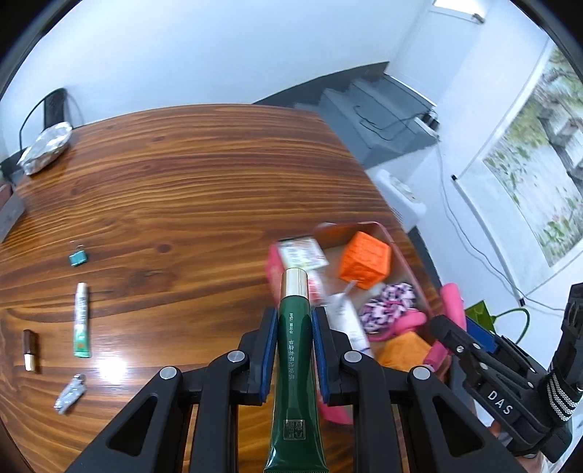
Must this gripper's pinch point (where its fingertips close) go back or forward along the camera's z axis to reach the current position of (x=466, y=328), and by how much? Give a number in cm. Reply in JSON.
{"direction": "forward", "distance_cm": 2.8}

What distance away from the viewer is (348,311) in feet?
0.916

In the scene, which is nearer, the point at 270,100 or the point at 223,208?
the point at 223,208

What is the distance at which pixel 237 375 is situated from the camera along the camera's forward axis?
70mm

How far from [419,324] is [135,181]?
0.503 meters

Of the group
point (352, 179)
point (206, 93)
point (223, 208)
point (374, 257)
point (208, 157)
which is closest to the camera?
point (374, 257)

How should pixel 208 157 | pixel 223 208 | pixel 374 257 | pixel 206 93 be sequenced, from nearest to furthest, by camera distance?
pixel 374 257 → pixel 223 208 → pixel 208 157 → pixel 206 93

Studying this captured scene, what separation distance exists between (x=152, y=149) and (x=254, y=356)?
484mm

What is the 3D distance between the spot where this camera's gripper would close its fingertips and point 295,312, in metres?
0.018

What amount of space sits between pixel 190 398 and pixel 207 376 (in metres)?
0.013

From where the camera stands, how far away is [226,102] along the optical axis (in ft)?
4.651

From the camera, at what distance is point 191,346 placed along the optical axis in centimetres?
21.8

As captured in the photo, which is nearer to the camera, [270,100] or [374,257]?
[374,257]

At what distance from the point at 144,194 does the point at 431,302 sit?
53.4 cm

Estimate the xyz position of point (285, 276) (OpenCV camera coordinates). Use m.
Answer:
(-0.006, 0.013, 0.140)

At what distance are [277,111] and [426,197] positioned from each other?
42.29 inches

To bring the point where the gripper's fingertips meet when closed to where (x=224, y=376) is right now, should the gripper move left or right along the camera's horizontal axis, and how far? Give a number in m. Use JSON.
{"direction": "left", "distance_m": 0.023}

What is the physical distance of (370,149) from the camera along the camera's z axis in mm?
1109

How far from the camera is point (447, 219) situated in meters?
1.067

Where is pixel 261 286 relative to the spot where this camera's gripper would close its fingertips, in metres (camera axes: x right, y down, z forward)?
(-0.043, 0.004, 0.152)

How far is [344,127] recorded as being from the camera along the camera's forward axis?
51.45 inches

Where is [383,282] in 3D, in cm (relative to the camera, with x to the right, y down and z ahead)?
(14.2, 4.3, 33.9)

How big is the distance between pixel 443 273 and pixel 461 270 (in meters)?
0.132

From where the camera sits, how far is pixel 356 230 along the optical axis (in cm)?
32.0

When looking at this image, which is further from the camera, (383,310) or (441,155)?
(441,155)

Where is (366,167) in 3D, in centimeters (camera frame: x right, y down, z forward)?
(42.0, -52.5, 121.8)

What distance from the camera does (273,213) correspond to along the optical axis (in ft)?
1.158
